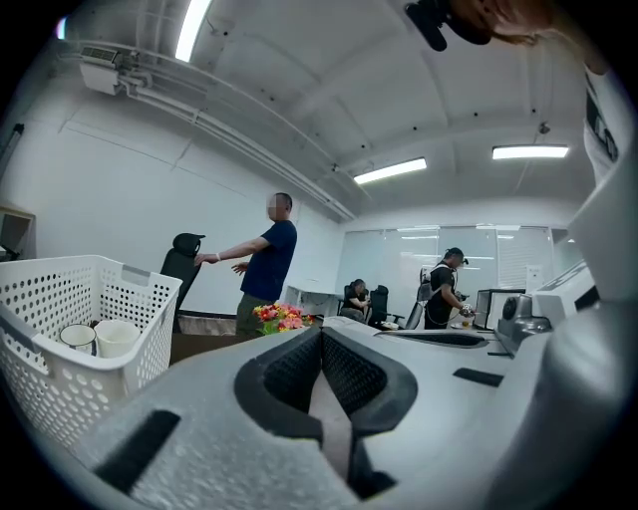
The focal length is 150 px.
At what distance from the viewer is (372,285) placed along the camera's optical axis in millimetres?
3060

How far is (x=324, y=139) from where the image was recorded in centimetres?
272.7

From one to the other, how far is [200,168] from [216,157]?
348 millimetres

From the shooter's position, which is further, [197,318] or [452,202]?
[452,202]

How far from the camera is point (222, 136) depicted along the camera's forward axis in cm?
169.9

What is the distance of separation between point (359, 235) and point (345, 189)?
1.328 meters

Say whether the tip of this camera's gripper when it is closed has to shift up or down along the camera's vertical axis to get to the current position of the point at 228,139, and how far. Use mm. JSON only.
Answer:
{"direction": "up", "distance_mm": 1798}

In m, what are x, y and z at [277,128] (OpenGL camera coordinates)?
(-0.744, 2.289, -2.237)

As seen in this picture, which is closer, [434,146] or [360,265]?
[434,146]

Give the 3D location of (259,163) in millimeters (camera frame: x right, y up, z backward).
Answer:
(-1146, 1761, -2578)

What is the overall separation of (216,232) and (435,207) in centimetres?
398.5

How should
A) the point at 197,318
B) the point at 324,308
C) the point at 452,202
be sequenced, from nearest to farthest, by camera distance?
the point at 197,318 → the point at 452,202 → the point at 324,308

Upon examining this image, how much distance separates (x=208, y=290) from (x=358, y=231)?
3.390 meters

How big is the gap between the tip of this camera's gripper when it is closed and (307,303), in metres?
3.205

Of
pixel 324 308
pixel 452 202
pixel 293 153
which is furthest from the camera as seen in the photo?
pixel 324 308

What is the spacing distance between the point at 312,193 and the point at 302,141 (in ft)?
3.564

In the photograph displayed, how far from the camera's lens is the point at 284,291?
2.995 meters

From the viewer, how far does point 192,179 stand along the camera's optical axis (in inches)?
70.61

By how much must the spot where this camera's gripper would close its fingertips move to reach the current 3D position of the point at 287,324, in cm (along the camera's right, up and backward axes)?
(-9.3, -14.3, -28.0)

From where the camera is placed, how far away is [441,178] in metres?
2.441

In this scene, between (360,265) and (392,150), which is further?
(360,265)

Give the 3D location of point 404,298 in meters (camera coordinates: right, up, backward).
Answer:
(1.618, -0.847, -2.543)

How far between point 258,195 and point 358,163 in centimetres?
212.1

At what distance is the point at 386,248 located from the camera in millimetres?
3050

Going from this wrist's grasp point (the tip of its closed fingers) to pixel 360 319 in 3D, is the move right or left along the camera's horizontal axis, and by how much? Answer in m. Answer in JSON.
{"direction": "right", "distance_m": 0.677}

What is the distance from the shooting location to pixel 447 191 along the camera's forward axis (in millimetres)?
2329

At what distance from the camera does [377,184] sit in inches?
139.49
